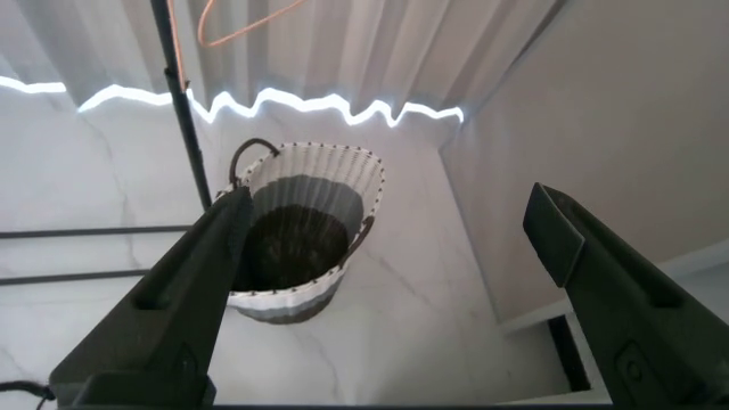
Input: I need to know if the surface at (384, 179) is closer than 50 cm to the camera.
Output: no
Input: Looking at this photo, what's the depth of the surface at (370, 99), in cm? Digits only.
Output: 159.6
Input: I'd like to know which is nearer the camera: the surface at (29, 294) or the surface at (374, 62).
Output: surface at (29, 294)
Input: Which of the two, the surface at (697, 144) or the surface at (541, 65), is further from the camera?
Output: surface at (541, 65)
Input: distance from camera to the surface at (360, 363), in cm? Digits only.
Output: 113.5
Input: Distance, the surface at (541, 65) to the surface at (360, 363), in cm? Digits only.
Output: 112.6
